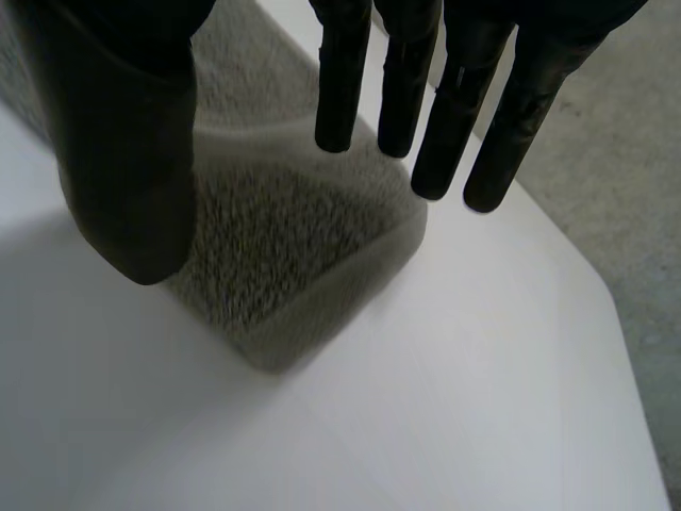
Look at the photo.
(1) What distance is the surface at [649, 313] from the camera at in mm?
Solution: Maybe 592 mm.
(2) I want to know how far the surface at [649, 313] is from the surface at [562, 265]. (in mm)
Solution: About 219 mm, straight-line.
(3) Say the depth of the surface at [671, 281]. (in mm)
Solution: 564 mm, roughly.
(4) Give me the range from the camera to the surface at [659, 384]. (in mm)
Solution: I'd say 626 mm.
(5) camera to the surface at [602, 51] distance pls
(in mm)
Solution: It's about 498 mm away.
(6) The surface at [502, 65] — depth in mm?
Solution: Estimated at 546 mm.
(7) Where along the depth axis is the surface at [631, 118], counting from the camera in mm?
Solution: Roughly 512 mm from the viewpoint.
